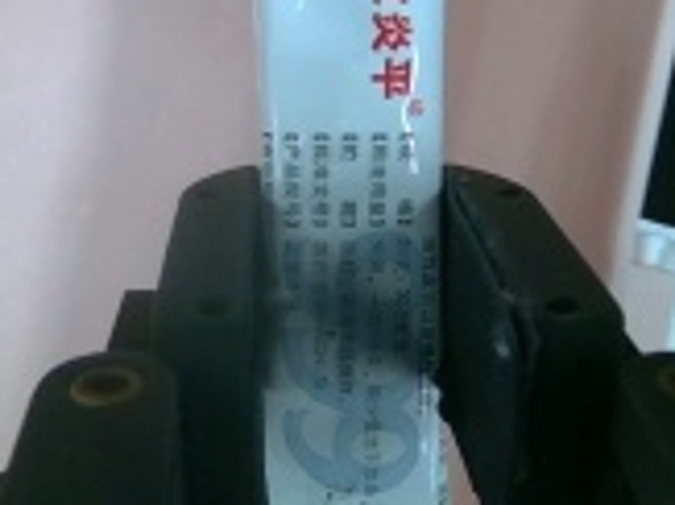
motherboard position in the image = Can't see any motherboard
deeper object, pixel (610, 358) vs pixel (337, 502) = pixel (337, 502)
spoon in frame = 0
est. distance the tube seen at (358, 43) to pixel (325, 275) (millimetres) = 25
